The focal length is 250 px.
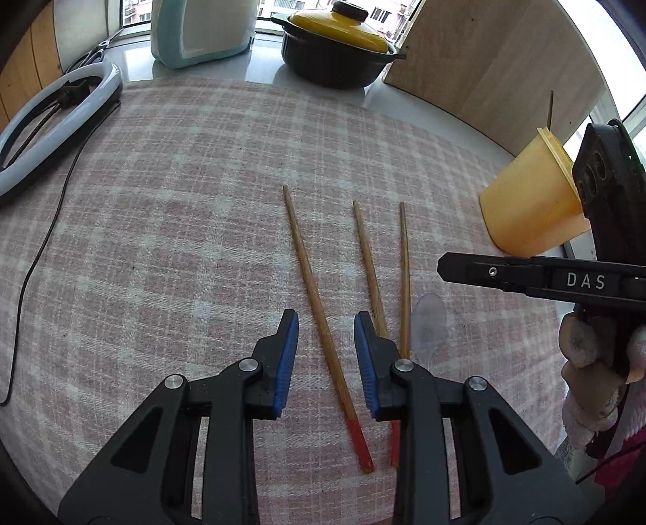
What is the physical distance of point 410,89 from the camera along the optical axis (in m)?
0.366

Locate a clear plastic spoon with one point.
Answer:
(430, 323)

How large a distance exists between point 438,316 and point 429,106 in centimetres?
39.5

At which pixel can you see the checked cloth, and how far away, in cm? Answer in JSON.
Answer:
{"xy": [170, 210], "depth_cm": 15.5}

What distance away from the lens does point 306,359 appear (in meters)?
0.147

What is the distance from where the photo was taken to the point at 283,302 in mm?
158

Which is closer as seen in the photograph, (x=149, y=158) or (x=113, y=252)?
(x=113, y=252)

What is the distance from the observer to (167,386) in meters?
0.061

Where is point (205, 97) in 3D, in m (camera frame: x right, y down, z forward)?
(-0.131, -0.174, 0.212)

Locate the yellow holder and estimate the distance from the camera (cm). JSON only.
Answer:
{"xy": [529, 202], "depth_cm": 19.8}

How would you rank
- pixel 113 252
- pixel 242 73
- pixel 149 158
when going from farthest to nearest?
pixel 242 73 → pixel 149 158 → pixel 113 252

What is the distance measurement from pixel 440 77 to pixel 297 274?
0.445 meters

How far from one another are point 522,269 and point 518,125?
0.558 metres

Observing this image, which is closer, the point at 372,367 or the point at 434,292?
the point at 372,367

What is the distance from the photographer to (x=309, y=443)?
0.408 ft

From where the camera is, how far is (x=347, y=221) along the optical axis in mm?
199

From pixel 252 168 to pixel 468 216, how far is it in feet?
0.801

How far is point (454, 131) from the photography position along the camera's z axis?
36.3 centimetres

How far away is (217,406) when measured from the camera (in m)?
0.057

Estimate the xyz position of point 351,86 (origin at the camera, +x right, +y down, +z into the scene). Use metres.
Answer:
(0.040, -0.239, 0.293)
